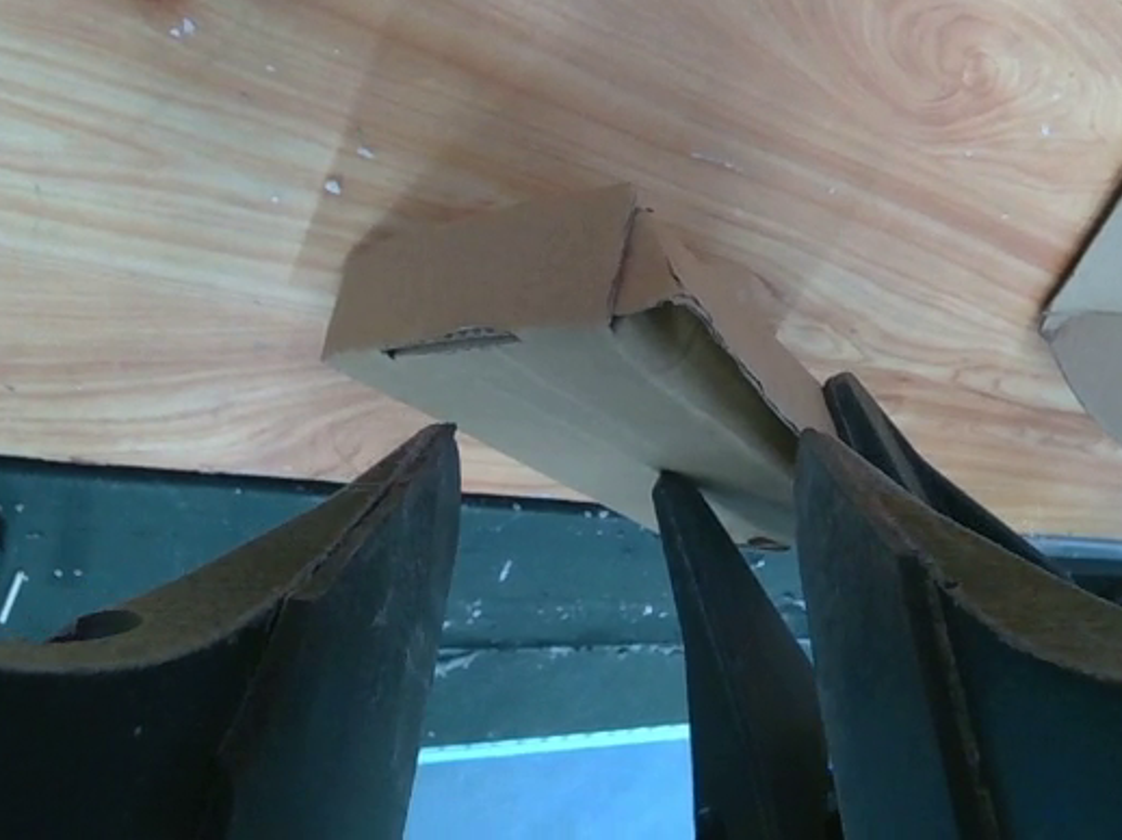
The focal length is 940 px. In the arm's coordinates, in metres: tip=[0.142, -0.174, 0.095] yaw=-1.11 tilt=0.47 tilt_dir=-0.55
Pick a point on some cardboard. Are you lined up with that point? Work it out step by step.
Cardboard: at (538, 319)
Spot straight below the gripper: (571, 350)
Gap right in the image: about -0.005 m
Gap up in the image: about 0.006 m
Image right, in the arm's axes = (cos(yaw), sin(yaw)) = (cos(-1.11), sin(-1.11)) = (0.445, -0.896)
Image up, in the arm's axes = (-sin(yaw), cos(yaw)) = (0.896, 0.445)
Move = gap right * image right + gap up * image up = -0.005 * (0.445, -0.896) + 0.006 * (0.896, 0.445) = (0.003, 0.007) m
Goal = tip + move = (0.142, -0.174) + (0.003, 0.007) = (0.145, -0.167) m
Distance to move = sqrt(0.003^2 + 0.007^2) = 0.008 m
Lined up (within 0.02 m)? 0.008 < 0.02, so yes
